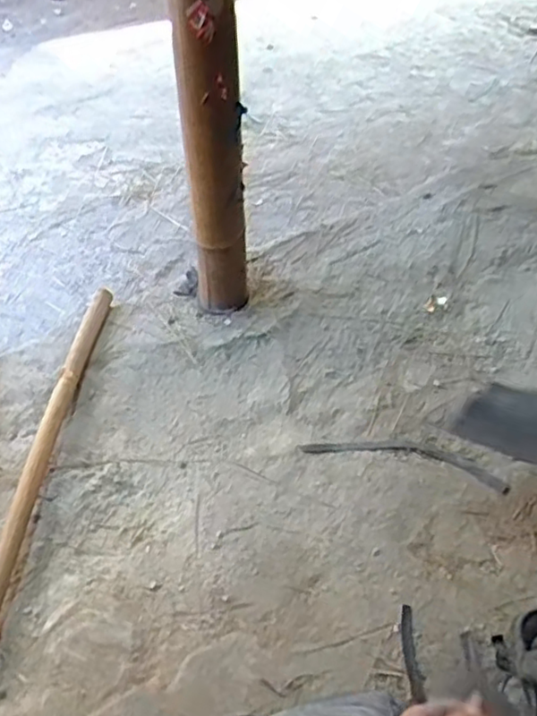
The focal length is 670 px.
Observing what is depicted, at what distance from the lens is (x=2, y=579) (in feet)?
2.70

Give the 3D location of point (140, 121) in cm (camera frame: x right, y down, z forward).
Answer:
(-50.3, -92.6, 260.7)

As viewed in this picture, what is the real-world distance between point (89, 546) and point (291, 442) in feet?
1.01

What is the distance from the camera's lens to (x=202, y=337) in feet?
3.62

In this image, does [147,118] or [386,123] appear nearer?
[386,123]

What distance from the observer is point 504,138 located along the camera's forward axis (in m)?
2.18

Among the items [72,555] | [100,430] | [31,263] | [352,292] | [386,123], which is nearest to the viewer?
[72,555]

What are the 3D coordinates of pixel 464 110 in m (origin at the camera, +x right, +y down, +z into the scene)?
(0.657, -0.831, 2.300)

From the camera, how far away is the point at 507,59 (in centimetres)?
250.8

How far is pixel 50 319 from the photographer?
1.65 metres

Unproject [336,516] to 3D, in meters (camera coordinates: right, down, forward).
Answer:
(0.086, 0.204, 0.874)

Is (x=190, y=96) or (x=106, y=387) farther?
(x=106, y=387)

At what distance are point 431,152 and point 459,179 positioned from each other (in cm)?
82.1

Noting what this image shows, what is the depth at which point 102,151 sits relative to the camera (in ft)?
7.96

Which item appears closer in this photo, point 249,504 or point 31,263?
point 249,504

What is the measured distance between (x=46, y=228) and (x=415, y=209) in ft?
3.84

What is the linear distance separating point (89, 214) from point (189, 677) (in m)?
1.61

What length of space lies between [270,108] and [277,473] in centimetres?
196.4

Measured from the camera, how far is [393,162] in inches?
82.38

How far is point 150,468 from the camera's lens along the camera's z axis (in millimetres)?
951

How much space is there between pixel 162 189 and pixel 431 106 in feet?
3.23

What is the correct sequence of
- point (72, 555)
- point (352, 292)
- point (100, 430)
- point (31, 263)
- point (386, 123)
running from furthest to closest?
point (386, 123) > point (31, 263) > point (352, 292) > point (100, 430) > point (72, 555)

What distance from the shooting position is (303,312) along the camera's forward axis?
1141mm
